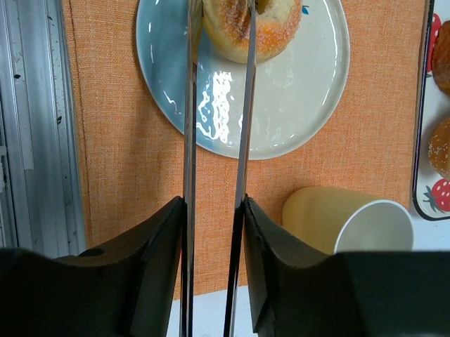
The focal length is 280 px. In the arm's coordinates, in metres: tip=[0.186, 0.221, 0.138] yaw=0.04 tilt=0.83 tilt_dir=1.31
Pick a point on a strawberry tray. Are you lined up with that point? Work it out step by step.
Strawberry tray: pixel (430, 189)
Spot straight below the gripper: (180, 176)
Gap right in the picture ≈ 0.329 m
Gap up in the picture ≈ -0.027 m
Picture right, in the arm's axes = (cos(yaw), sin(yaw)) = (cos(0.04), sin(0.04)) = (0.999, 0.040)
Picture up, in the arm's axes = (-sin(yaw), cos(yaw)) = (-0.040, 0.999)
Move = gap right × picture right + gap up × picture up = 0.329 × (0.999, 0.040) + (-0.027) × (-0.040, 0.999) = (0.330, -0.014) m
Target = tip + move = (0.186, 0.221) + (0.330, -0.014) = (0.516, 0.207) m
Distance to move = √(0.330² + (-0.014)²) = 0.330 m
Lined up (within 0.02 m)? 0.330 ≥ 0.02, so no
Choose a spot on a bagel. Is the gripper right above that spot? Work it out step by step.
Bagel: pixel (226, 17)
Spot straight below the gripper: (180, 176)
Gap right in the picture ≈ 0.027 m
Gap up in the picture ≈ 0.126 m
Picture right, in the arm's axes = (cos(yaw), sin(yaw)) = (cos(0.04), sin(0.04)) = (0.999, 0.040)
Picture up, in the arm's axes = (-sin(yaw), cos(yaw)) = (-0.040, 0.999)
Move = gap right × picture right + gap up × picture up = 0.027 × (0.999, 0.040) + 0.126 × (-0.040, 0.999) = (0.022, 0.127) m
Target = tip + move = (0.186, 0.221) + (0.022, 0.127) = (0.208, 0.348) m
Distance to move = √(0.022² + 0.127²) = 0.129 m
Lined up (within 0.02 m)? 0.129 ≥ 0.02, so no
